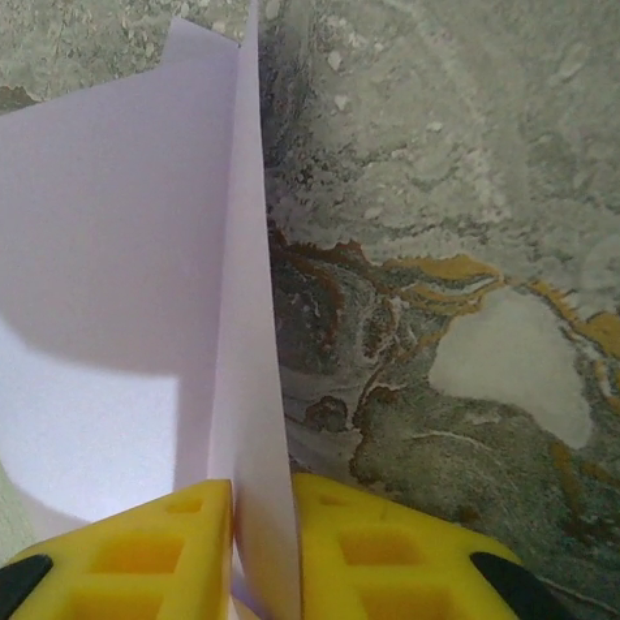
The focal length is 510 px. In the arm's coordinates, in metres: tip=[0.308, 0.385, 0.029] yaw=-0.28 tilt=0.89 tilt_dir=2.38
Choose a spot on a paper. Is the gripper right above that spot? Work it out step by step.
Paper: pixel (81, 229)
Going straight down, the gripper lands at: (295, 485)
Error right in the picture: about -0.032 m
Error up in the picture: about 0.051 m
Picture right, in the arm's axes = (cos(yaw), sin(yaw)) = (cos(-0.28), sin(-0.28)) = (0.961, -0.276)
Picture up, in the arm's axes = (-sin(yaw), cos(yaw)) = (0.276, 0.961)
Move = error right * picture right + error up * picture up = -0.032 * (0.961, -0.276) + 0.051 * (0.276, 0.961) = (-0.017, 0.058) m
New position = tip + move = (0.308, 0.385) + (-0.017, 0.058) = (0.291, 0.443) m
Length of the move = sqrt((-0.017)^2 + 0.058^2) = 0.060 m
Lined up (within 0.02 m)? 0.060 >= 0.02, so no
